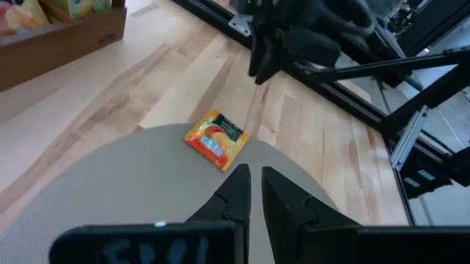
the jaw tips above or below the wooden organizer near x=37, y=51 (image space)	below
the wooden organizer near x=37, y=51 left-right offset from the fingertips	8.4 inches left
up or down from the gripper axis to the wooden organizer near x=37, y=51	up
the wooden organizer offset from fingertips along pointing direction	6.1 inches
